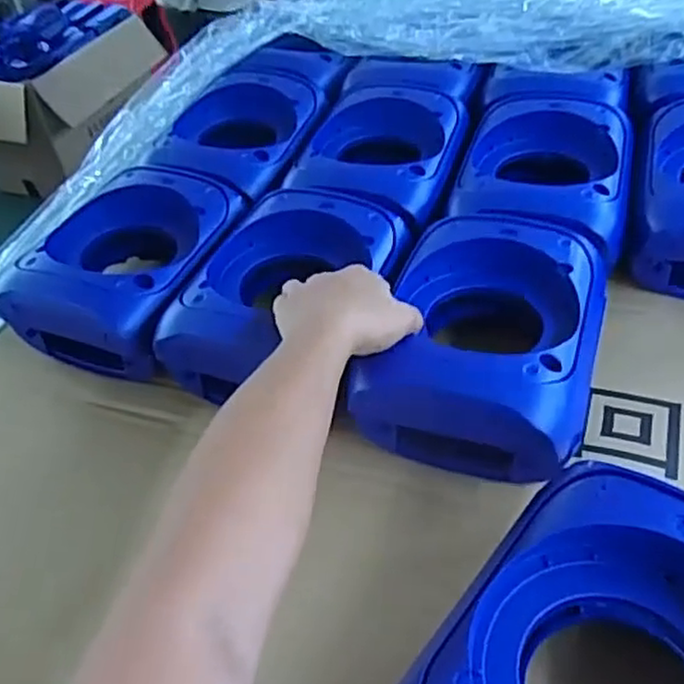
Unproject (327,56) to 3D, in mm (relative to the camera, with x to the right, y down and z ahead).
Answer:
(-18, -362, 878)

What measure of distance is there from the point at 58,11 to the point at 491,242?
2.190m

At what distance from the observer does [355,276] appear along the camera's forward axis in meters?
0.507

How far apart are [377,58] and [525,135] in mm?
231

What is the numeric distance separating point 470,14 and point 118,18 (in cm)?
196.3

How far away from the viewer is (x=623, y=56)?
0.810 metres

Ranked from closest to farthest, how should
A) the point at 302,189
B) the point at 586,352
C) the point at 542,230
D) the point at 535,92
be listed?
the point at 586,352, the point at 542,230, the point at 302,189, the point at 535,92

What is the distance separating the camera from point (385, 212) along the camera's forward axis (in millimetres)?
659

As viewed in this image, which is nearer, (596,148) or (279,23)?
(596,148)

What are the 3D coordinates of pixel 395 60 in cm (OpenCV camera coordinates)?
(6.5, -34.3, 84.3)

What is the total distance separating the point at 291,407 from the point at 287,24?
2.138ft

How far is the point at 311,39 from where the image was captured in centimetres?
86.0

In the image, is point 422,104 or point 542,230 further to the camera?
point 422,104

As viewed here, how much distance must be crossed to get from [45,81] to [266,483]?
2256 mm

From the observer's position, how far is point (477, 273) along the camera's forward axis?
0.587 metres

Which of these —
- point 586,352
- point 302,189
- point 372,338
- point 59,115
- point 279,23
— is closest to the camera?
point 372,338

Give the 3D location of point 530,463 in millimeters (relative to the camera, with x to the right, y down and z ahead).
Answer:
(135, 87, 497)

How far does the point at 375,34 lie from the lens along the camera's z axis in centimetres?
85.2

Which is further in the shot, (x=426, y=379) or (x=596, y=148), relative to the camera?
(x=596, y=148)

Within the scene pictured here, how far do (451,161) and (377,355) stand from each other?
0.998ft

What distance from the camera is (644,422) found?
0.559 m

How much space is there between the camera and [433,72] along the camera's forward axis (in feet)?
2.653

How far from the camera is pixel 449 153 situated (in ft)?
2.376
